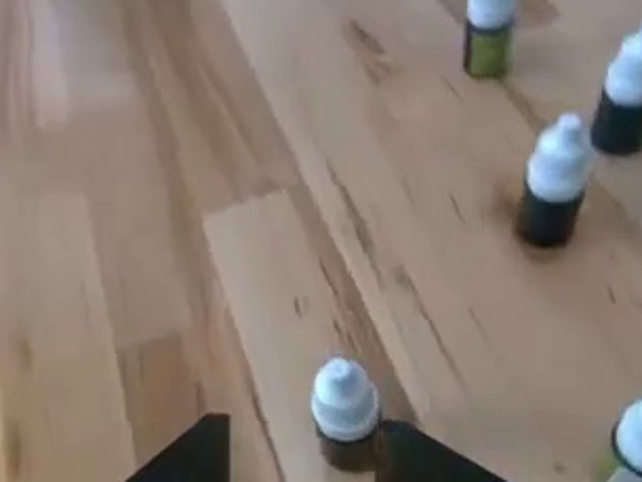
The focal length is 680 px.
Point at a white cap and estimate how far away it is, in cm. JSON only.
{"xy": [344, 405], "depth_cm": 17.2}
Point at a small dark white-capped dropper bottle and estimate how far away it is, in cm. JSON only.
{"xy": [638, 68], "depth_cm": 21.8}
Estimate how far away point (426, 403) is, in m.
0.210
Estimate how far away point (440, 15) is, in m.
0.308
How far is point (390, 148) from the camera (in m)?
0.271
